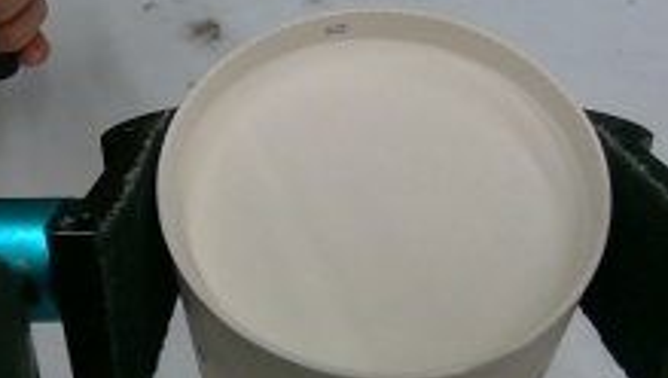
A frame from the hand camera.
Between the surface at (642, 41) and the surface at (260, 196), which is further from where the shot was taken?
Answer: The surface at (642, 41) is further away.
Find the depth of the surface at (468, 4).
Answer: The depth is 419 mm.
Report the depth value at the surface at (257, 294).
Answer: Close to 83 mm.
